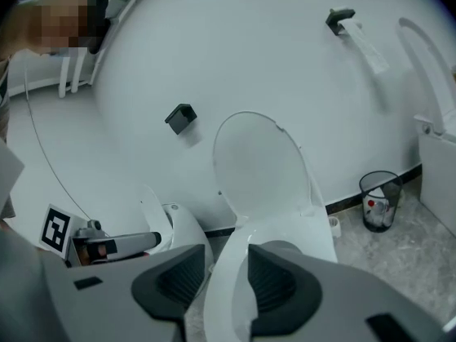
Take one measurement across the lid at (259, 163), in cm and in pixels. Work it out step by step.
Physical size ≈ 33.8 cm
Endpoints: (214, 172), (301, 155)
Size in pixels = √((301 - 214)² + (172 - 155)²) = 89 px
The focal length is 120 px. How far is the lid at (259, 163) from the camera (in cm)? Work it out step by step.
Depth = focal length · physical size / size in pixels = 120 · 33.8 / 89 = 45.6 cm
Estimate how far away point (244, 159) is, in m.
0.459
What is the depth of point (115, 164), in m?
1.169
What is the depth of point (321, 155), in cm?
57.4
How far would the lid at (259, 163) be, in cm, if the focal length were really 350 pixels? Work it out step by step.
Depth = focal length · physical size / size in pixels = 350 · 33.8 / 89 = 132.9 cm
